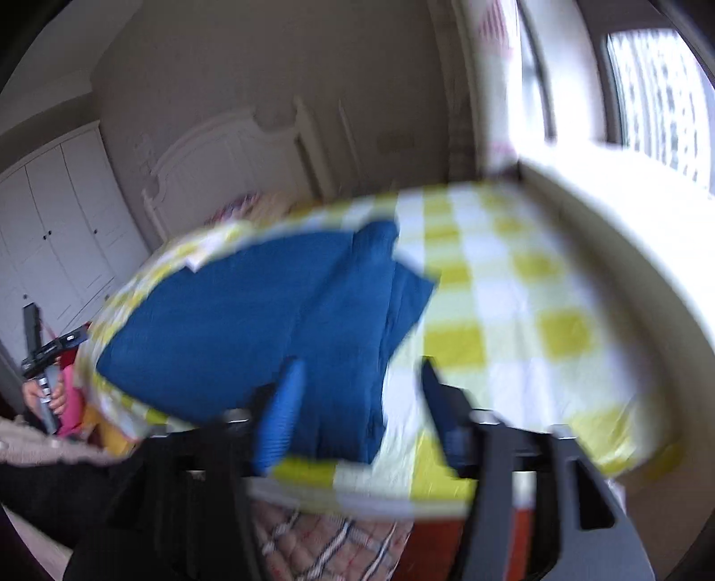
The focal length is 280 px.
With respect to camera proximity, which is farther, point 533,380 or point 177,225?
point 177,225

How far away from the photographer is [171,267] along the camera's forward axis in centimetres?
62.5

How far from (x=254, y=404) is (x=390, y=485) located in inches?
4.80

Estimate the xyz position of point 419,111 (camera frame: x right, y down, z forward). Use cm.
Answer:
(27.1, -83.6, 103.1)

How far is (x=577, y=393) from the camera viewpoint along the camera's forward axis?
0.491 ft

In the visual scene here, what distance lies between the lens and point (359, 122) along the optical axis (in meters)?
1.126

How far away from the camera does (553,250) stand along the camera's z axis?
291 mm

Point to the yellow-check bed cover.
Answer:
(513, 322)

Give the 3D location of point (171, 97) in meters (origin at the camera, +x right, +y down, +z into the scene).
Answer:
(-1.207, -1.275, 1.112)

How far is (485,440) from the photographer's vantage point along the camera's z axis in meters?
0.066

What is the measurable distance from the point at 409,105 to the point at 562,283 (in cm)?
115.5

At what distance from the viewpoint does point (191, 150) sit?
131.9 centimetres

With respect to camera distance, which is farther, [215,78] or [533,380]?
[215,78]

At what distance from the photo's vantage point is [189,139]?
1272mm

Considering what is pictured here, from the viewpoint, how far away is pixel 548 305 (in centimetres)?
22.8

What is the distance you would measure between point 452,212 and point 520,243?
0.157 m

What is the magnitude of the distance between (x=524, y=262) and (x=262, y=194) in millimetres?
1458

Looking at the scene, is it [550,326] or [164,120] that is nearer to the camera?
[550,326]
